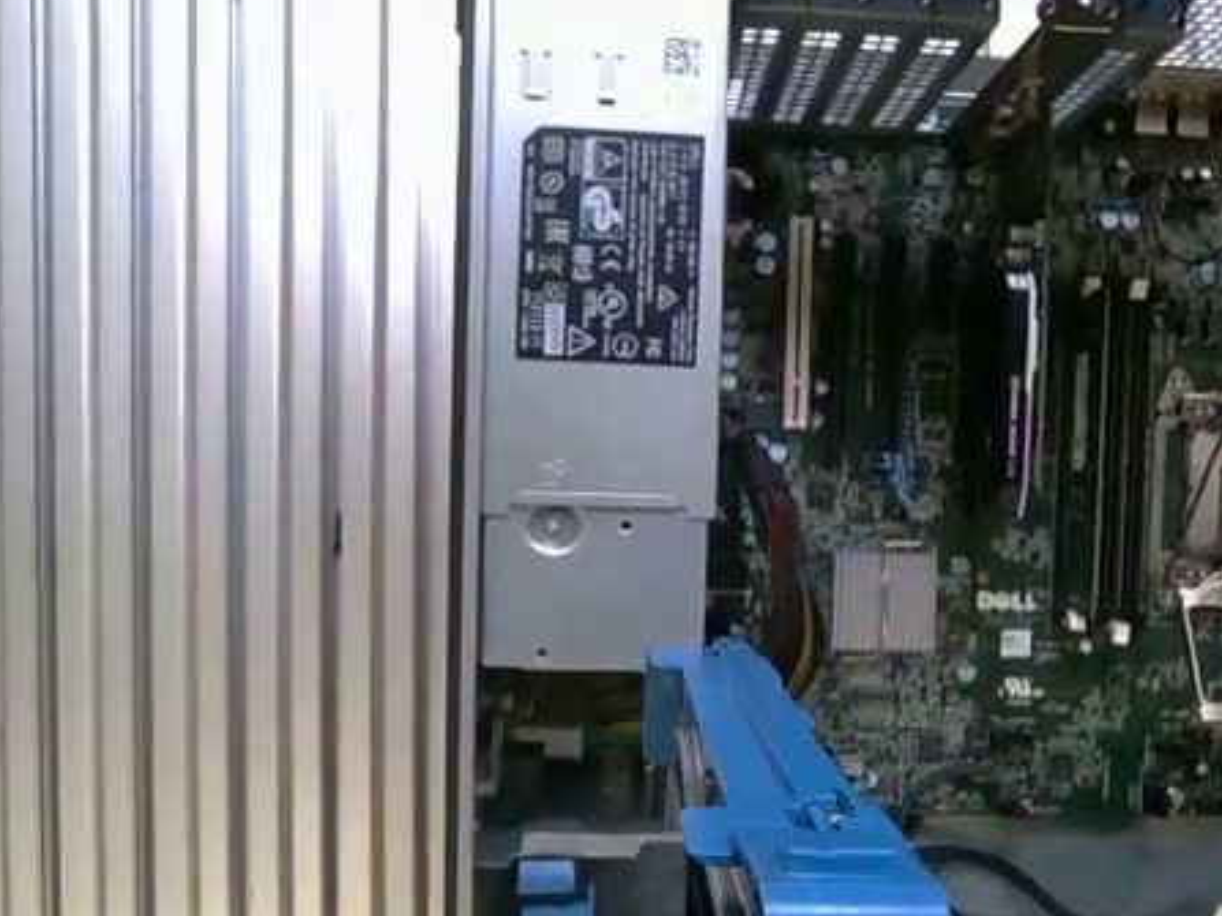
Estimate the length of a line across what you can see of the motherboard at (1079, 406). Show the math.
Physical size ≈ 29.7 cm
Edge pixels: (1066, 812), (1089, 132)
Size in pixels = √((1089 - 1066)² + (812 - 132)²) = 680 px
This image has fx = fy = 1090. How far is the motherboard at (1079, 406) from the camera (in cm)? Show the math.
Depth = focal length · physical size / size in pixels = 1090 · 29.7 / 680 = 47.6 cm
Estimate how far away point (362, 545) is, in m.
0.48
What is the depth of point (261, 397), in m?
0.47
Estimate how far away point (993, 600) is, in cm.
47.0
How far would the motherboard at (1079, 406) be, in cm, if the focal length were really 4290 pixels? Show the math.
Depth = focal length · physical size / size in pixels = 4290 · 29.7 / 680 = 187.4 cm
